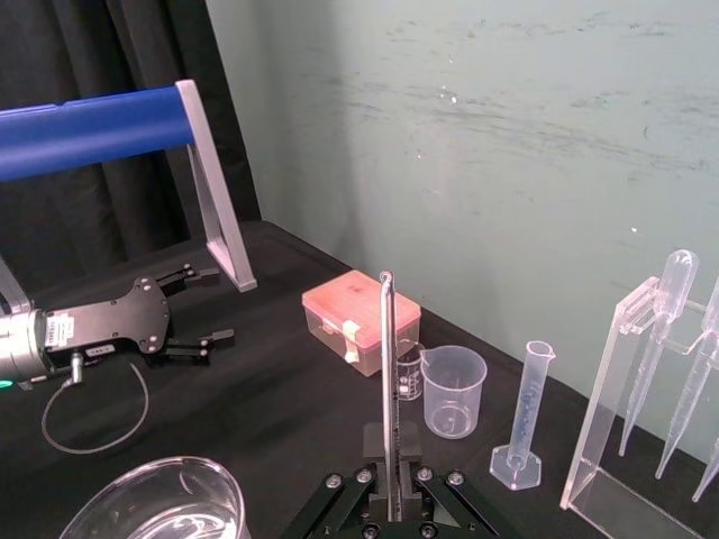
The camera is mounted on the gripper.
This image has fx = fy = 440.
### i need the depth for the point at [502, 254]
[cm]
78.6 cm

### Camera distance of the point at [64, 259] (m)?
1.095 m

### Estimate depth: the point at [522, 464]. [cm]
36.1 cm

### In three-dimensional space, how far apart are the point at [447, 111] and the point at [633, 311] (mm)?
590 mm

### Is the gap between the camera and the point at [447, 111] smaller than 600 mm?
no

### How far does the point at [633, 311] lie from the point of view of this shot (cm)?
24.7 cm

